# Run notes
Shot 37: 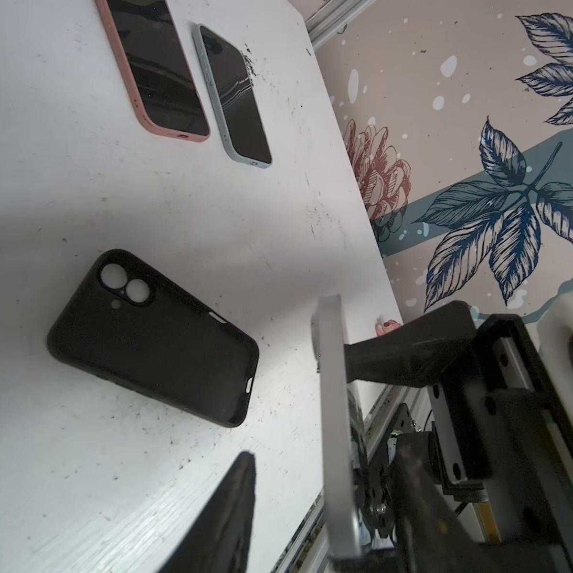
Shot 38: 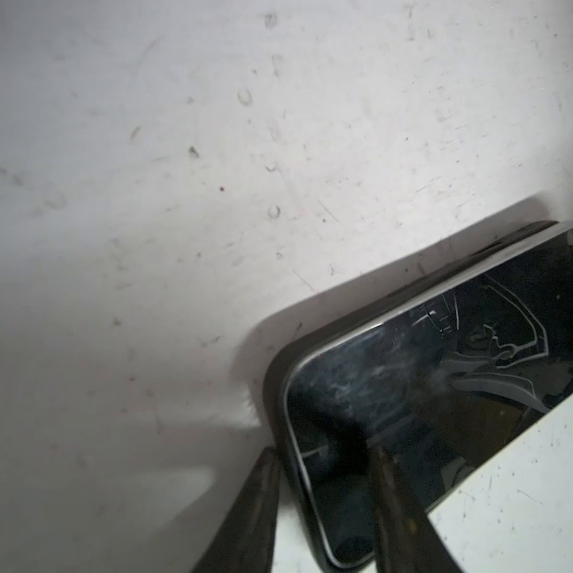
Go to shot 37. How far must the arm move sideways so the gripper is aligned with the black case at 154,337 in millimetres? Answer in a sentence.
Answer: The off-center distance of the black case at 154,337 from the gripper centerline is 118 mm left.
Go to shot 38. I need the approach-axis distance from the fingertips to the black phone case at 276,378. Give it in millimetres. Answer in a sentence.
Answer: Ignoring sideways offset, the black phone case at 276,378 is ahead of the fingertips along the approach axis by 6 mm.
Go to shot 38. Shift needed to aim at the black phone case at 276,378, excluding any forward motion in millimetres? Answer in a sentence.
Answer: The lateral and vertical move bringing the gripper in line with the black phone case at 276,378 is 12 mm left and 26 mm up.
